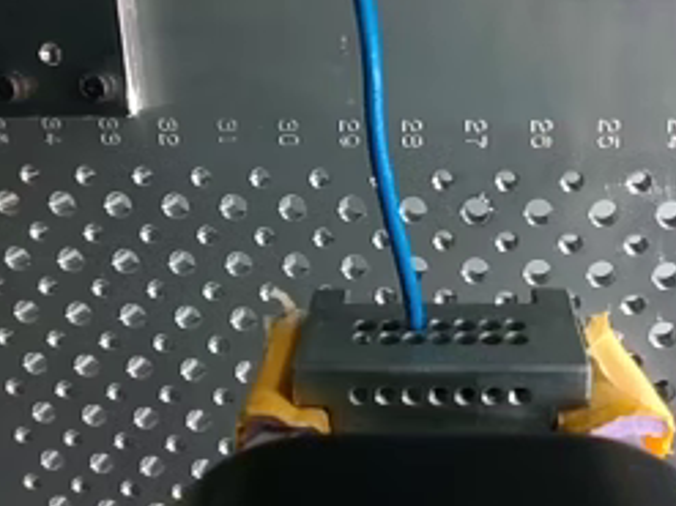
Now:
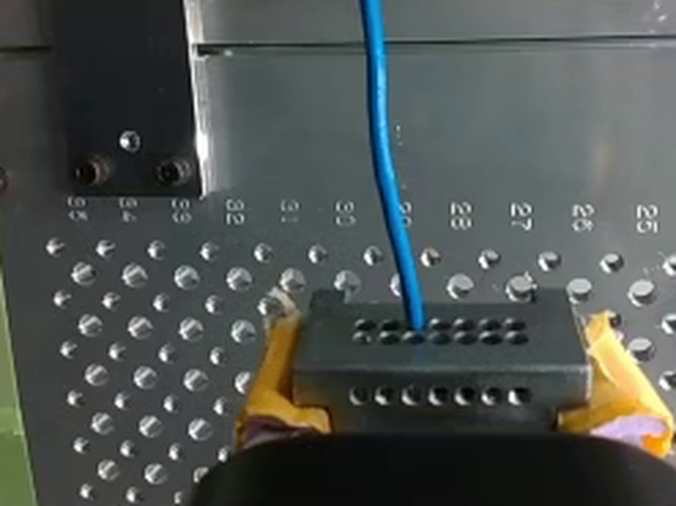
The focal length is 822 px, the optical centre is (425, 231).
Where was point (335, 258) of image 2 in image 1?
[278, 182]
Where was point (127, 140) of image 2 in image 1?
[47, 53]
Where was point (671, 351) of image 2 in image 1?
[634, 275]
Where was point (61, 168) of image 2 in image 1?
out of view
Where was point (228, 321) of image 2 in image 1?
[165, 251]
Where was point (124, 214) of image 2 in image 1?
[48, 136]
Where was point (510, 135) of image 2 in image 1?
[463, 44]
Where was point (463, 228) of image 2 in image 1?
[415, 146]
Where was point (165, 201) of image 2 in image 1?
[92, 121]
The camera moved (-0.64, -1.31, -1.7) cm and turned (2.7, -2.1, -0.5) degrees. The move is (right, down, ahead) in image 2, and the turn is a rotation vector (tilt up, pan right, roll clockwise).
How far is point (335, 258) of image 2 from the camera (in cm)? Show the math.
Match in image 1: (278, 182)
Lens distortion: small
Without the rotation = (278, 182) rotated by (-2.7, 2.1, 0.5) degrees = (309, 220)
Disparity in y = 220 - 258 = -38 px
Pixels from centre = 220 - 231 = -11 px
Depth = (focal length × move down - pixels from centre × move ahead) / disparity = (822 × (-1.31) - (-11) × (-1.7)) / (-38) = (-1076.82 - 18.7) / (-38) = -1095.52 / (-38) = 28.8 cm
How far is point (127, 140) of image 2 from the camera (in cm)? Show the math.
Match in image 1: (47, 53)
Lens distortion: small
Without the rotation = (47, 53) rotated by (-2.7, 2.1, 0.5) degrees = (87, 93)
Disparity in y = 93 - 140 = -47 px
Pixels from centre = 93 - 231 = -138 px
Depth = (focal length × move down - pixels from centre × move ahead) / disparity = (822 × (-1.31) - (-138) × (-1.7)) / (-47) = (-1076.82 - 234.6) / (-47) = -1311.42 / (-47) = 27.9 cm
